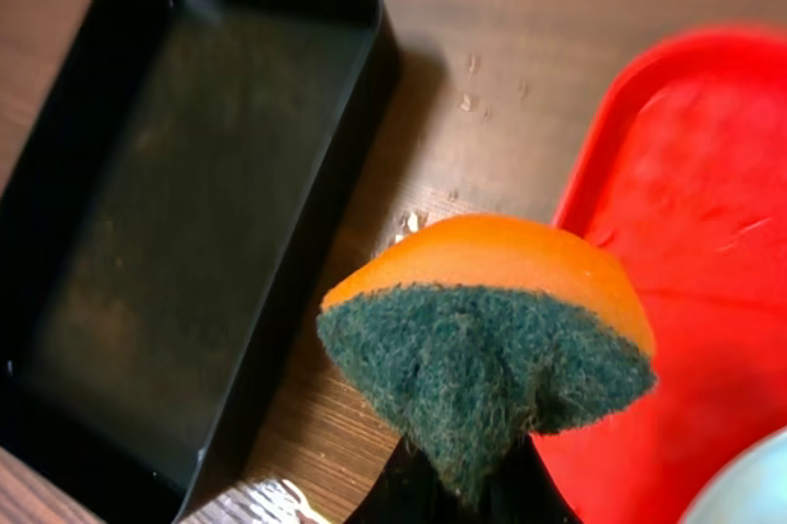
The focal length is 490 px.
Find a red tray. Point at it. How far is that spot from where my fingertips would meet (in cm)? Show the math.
Where the fingertips would meet: at (463, 427), depth ~ 9.5 cm
Red tray: at (760, 191), depth ~ 20.2 cm
Forward = object depth - fingertip depth = 20.2 - 9.5 = 10.7 cm
Right of the fingertips ~ 12.1 cm
Down from the fingertips ~ -5.9 cm
Straight-line distance = sqrt(forward**2 + right**2 + down**2) = sqrt(10.7**2 + 12.1**2 + (-5.9)**2) = 17.2 cm
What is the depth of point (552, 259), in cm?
8.0
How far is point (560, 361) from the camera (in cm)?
7.6
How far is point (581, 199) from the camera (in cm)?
21.5
